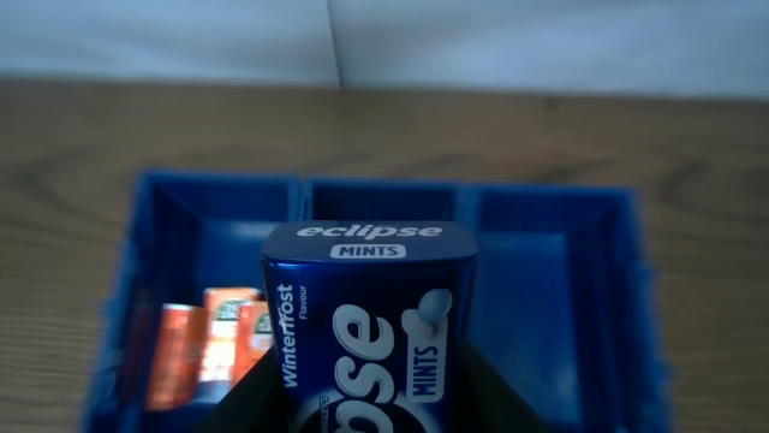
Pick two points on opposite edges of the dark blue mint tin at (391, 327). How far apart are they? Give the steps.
Physical size: about 3.2 cm
Endpoints: (273, 327), (466, 327)
Size in pixels = 466 - 273 = 193 px
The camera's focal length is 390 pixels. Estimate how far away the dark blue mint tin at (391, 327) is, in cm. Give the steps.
Distance from the camera = focal length * physical size / size in pixels = 390 * 3.2 / 193 = 6.5 cm
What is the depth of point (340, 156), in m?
0.341
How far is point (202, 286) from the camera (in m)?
0.292
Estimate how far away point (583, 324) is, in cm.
27.5
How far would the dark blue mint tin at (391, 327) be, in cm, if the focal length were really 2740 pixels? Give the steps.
Distance from the camera = focal length * physical size / size in pixels = 2740 * 3.2 / 193 = 45.4 cm
